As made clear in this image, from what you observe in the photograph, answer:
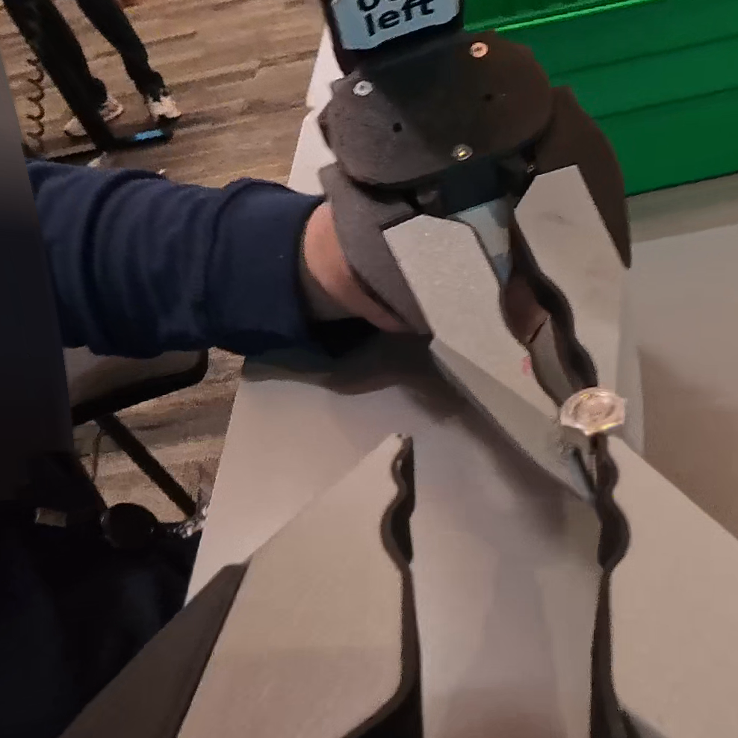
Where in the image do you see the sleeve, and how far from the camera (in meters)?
[163, 261], 0.365 meters

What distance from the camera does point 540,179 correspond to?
20.0 cm

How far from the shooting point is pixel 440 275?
19.2 centimetres

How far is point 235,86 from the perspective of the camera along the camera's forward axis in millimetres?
3422

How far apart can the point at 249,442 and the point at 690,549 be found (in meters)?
0.25

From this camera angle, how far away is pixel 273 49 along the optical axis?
145.71 inches

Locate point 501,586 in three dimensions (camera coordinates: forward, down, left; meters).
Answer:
(0.210, 0.082, -0.049)

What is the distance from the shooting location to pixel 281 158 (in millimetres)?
2653

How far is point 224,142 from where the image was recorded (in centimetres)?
292.9

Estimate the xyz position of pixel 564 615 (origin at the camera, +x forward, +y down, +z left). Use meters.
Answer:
(0.193, 0.088, -0.069)

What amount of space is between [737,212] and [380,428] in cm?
24.4

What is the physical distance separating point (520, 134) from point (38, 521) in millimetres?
295

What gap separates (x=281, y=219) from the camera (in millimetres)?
332

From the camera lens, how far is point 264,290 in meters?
0.34
